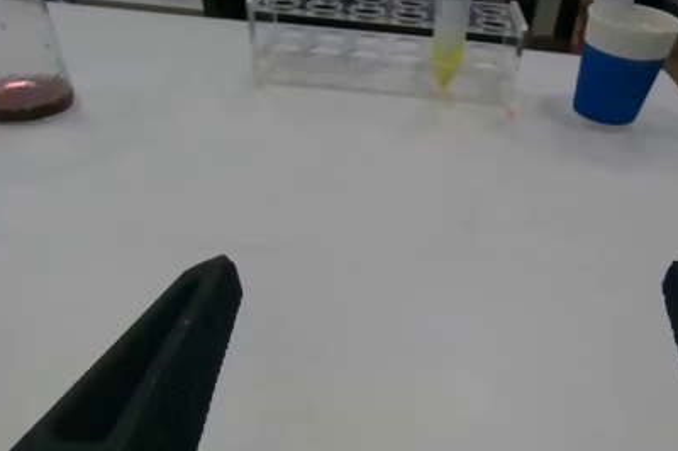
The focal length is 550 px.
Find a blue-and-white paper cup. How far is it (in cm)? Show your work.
Pixel: (631, 34)
Opposite edges: (582, 58), (659, 70)
Size in pixels = sqrt((659 - 582)^2 + (70 - 58)^2) = 78 px
Real size ≈ 6.4 cm
Distance from the camera = focal length * real size / size in pixels = 550 * 6.4 / 78 = 45.1 cm
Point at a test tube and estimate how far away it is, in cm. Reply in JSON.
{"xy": [446, 34], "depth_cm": 48.5}
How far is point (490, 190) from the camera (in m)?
0.410
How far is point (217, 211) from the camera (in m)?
0.362
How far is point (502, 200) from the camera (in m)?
0.400
